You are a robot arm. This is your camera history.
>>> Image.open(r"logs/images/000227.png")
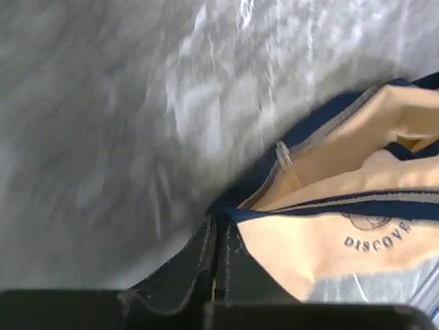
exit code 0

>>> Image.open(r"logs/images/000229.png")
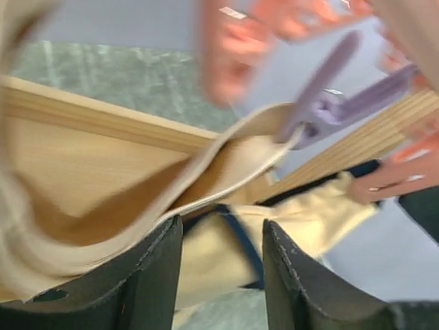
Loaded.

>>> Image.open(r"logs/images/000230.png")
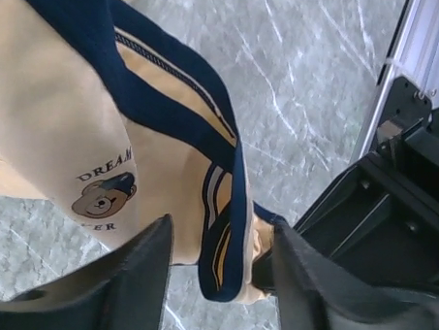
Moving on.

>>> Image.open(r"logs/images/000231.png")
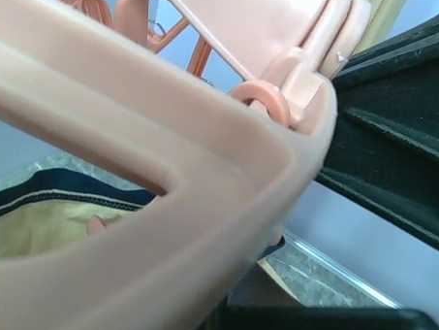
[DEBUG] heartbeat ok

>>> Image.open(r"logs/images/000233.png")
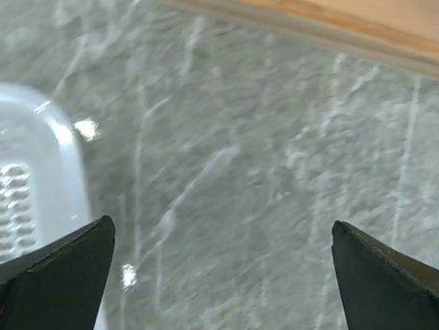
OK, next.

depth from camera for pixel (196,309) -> ~351 millimetres
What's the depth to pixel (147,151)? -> ~336 millimetres
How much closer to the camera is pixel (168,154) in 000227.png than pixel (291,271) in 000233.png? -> 236 millimetres
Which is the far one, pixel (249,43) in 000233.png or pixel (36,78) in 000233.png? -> Pixel (249,43) in 000233.png
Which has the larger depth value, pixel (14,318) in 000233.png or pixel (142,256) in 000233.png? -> Pixel (142,256) in 000233.png
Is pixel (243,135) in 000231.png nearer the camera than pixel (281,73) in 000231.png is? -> Yep
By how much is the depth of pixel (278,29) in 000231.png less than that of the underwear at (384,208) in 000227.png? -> 32 millimetres
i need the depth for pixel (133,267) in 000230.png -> ~96 millimetres
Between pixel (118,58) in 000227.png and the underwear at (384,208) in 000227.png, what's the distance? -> ~107 millimetres
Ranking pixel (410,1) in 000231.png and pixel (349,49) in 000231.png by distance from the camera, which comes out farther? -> Pixel (410,1) in 000231.png
